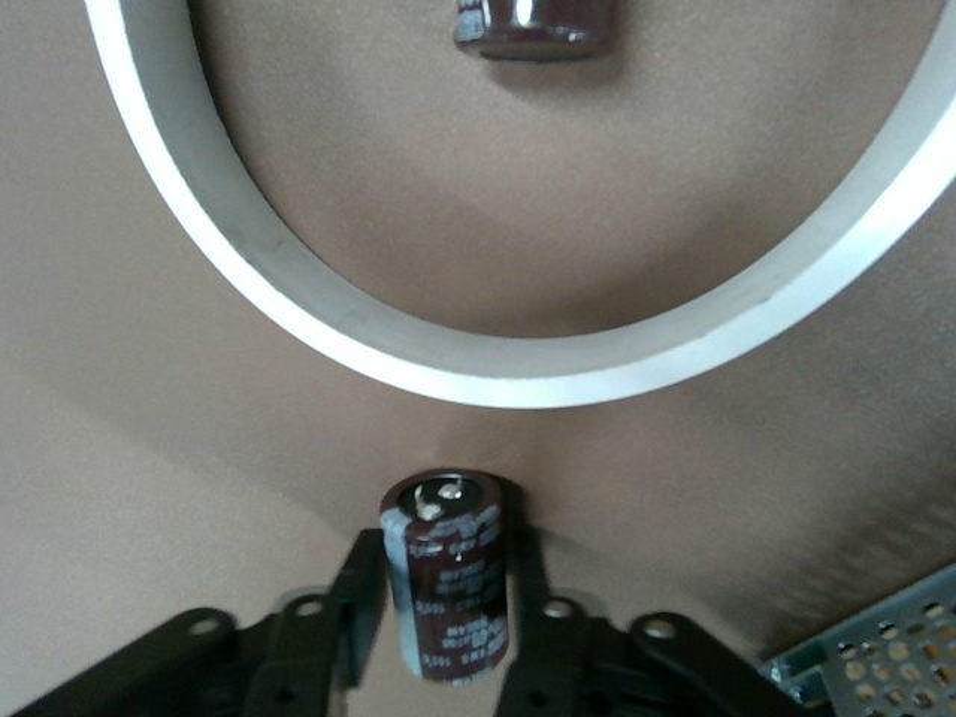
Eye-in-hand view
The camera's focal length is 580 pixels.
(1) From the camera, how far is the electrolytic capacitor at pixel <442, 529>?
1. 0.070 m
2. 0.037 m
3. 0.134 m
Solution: 3.
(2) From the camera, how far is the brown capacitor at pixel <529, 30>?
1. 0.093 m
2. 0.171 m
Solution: 1.
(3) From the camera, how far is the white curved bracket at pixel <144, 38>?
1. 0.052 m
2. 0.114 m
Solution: 2.
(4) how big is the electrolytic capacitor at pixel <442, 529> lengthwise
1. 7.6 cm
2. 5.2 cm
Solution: 2.
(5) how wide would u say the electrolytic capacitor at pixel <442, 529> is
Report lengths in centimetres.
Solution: 2.8 cm
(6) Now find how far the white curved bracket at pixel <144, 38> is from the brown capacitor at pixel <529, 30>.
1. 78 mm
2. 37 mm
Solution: 1.
